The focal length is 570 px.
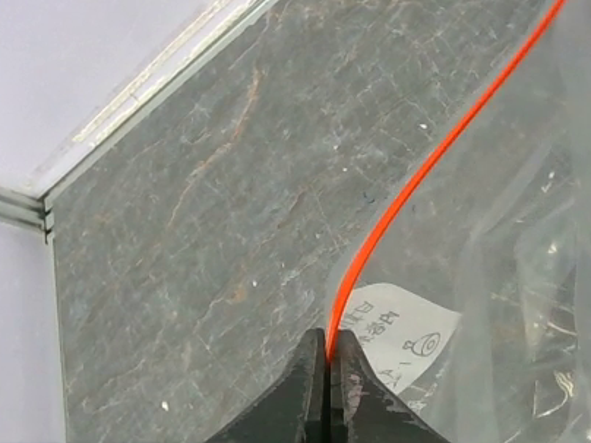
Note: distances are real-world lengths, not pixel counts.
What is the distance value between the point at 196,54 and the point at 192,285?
258 millimetres

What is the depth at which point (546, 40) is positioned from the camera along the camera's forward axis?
1.244 ft

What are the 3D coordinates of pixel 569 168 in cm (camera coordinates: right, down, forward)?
(17.0, -3.3, 34.4)

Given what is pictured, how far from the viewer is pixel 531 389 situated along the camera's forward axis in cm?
32.2

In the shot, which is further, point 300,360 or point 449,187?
point 449,187

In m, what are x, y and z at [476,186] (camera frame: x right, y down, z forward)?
(0.122, -0.024, 0.380)

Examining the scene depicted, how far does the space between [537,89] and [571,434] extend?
0.718 feet

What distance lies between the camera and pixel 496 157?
377mm

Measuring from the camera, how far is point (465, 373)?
1.147 ft

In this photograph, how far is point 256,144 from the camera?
0.540 meters

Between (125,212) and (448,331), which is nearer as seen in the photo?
(448,331)

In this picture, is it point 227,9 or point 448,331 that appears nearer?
point 448,331

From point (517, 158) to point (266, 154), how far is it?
23.4 cm

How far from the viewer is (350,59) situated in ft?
1.630

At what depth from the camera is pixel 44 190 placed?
0.784 metres

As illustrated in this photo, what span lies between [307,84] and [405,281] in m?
0.220

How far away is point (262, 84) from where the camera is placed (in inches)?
22.00

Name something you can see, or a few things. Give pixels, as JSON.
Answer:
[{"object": "clear zip-top bag", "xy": [563, 284]}]
